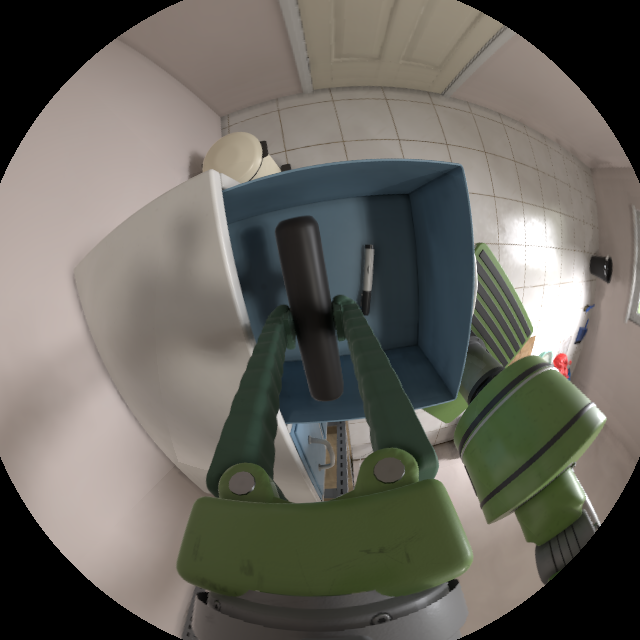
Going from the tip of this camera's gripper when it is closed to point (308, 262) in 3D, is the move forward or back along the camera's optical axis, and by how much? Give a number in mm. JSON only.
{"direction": "back", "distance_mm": 43}

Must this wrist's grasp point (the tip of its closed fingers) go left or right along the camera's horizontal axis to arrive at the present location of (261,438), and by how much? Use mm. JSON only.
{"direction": "left", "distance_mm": 18}

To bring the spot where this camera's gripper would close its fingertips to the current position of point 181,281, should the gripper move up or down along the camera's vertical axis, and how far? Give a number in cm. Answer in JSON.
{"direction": "up", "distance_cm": 4.1}

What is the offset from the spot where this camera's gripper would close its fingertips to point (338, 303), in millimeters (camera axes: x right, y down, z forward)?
(26, -15, -19)

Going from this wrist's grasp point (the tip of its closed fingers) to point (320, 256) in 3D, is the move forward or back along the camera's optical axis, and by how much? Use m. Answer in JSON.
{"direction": "back", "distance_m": 0.036}

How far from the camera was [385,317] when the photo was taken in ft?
1.366

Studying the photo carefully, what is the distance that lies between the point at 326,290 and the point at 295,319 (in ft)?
0.144

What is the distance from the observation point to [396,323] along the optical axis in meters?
0.420

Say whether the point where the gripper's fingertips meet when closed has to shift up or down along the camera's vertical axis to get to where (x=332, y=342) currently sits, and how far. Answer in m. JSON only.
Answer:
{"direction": "down", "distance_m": 0.026}

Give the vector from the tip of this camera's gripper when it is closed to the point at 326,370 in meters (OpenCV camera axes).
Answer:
(0.015, 0.058, -0.002)

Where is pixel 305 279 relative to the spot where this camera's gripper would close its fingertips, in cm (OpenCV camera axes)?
(-0.6, -3.7, -3.8)

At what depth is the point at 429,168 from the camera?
0.176 meters

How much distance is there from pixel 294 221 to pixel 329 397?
0.201 m

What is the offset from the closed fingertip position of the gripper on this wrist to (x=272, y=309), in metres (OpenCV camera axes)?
(-0.091, -0.020, 0.190)

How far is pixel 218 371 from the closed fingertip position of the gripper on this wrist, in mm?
136

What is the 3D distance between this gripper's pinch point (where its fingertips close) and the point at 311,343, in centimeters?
3.0

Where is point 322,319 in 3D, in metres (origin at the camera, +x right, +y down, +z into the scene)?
(0.003, -0.001, 0.211)

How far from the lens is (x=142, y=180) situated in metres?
0.360

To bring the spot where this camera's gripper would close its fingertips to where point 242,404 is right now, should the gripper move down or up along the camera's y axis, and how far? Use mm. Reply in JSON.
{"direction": "down", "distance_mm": 43}

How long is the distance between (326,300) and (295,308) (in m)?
0.032
